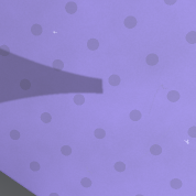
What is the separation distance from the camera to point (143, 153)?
0.192 m

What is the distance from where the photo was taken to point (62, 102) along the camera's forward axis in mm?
188

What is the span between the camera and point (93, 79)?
18.3 centimetres

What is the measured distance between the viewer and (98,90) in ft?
0.605

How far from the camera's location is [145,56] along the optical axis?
0.177 metres

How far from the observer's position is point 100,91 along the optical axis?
0.605 feet
